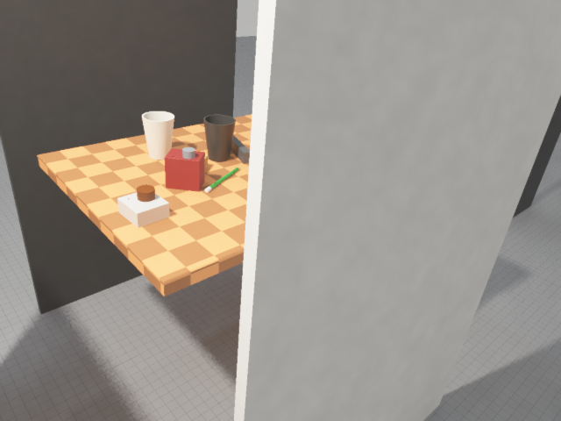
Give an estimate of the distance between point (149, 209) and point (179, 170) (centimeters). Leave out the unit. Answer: 14.2
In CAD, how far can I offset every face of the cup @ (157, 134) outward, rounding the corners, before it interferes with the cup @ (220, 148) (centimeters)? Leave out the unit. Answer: 6.6
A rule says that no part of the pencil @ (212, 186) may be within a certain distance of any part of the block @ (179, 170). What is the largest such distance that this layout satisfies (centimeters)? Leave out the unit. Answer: 1.0
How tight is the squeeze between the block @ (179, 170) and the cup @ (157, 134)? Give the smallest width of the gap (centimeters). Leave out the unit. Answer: 9.1
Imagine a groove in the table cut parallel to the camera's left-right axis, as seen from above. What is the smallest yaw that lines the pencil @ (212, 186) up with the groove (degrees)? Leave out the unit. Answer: 65
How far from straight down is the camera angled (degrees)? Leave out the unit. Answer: 60
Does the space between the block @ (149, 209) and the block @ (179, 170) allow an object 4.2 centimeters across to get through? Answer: yes
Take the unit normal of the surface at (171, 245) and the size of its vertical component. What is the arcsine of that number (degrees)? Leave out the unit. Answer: 90
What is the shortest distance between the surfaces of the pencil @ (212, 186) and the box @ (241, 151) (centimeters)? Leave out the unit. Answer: 2.9
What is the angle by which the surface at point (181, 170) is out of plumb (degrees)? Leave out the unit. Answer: 0
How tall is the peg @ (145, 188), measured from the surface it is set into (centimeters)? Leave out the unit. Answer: 1.9
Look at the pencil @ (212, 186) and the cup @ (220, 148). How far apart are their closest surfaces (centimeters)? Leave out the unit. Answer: 5.0
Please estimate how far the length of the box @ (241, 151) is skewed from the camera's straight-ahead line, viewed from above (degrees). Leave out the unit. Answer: 30
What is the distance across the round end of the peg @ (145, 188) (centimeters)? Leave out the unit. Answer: 3.3
